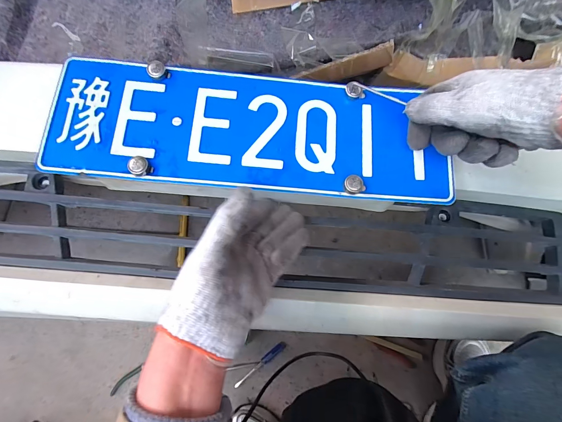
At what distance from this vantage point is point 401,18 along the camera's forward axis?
25.67 inches

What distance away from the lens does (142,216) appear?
0.68m

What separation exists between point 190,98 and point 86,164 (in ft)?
0.42

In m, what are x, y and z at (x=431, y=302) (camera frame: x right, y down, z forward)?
(0.175, 0.106, 0.346)

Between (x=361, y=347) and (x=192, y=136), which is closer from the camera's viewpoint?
(x=192, y=136)

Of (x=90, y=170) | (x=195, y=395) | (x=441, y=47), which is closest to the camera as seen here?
(x=195, y=395)

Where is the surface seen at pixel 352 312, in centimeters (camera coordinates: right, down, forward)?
(7.9, 11.3, 33.4)

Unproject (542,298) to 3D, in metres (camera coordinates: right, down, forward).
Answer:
(0.322, 0.107, 0.368)

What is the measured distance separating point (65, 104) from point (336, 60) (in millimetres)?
352

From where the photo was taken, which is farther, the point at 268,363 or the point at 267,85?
the point at 268,363

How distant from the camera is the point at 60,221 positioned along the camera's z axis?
13.76 inches

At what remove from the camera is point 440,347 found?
0.62 meters

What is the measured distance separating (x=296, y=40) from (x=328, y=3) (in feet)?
1.09

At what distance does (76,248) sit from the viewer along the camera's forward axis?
67.5 cm

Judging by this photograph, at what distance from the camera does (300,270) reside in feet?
2.12

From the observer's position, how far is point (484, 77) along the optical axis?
0.785ft

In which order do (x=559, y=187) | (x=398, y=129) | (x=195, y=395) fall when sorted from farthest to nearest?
(x=559, y=187), (x=398, y=129), (x=195, y=395)

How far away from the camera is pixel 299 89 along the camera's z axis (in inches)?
13.60

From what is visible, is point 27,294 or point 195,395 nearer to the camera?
point 195,395

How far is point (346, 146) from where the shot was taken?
0.33 metres

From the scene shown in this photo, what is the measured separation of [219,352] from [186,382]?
0.098 ft

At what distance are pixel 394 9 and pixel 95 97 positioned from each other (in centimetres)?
65.7

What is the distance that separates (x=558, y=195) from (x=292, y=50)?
40.2 centimetres
